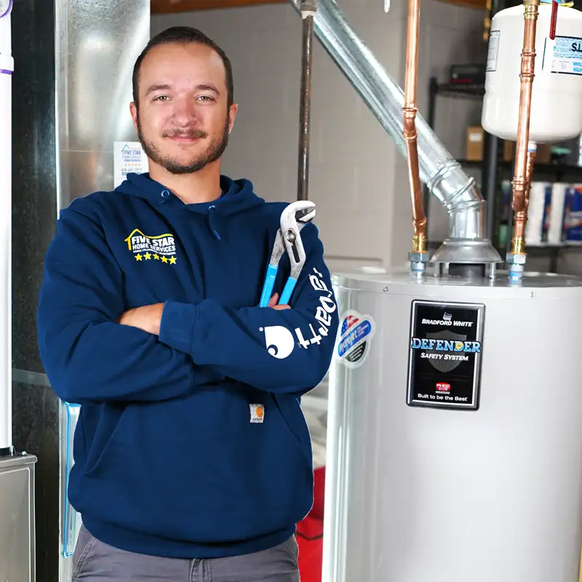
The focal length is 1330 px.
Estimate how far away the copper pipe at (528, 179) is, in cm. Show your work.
Edges: (535, 142), (525, 207)
Real size ~ 13.5 cm
Apparent size = sqrt((535 - 525)**2 + (207 - 142)**2) = 66 px
Distance = focal length * real size / apparent size = 1330 * 13.5 / 66 = 272.0 cm
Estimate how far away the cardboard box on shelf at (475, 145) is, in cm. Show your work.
Edges: (475, 126), (474, 160)
Real size ~ 16.7 cm
Apparent size = sqrt((475 - 474)**2 + (160 - 126)**2) = 34 px
Distance = focal length * real size / apparent size = 1330 * 16.7 / 34 = 653.3 cm
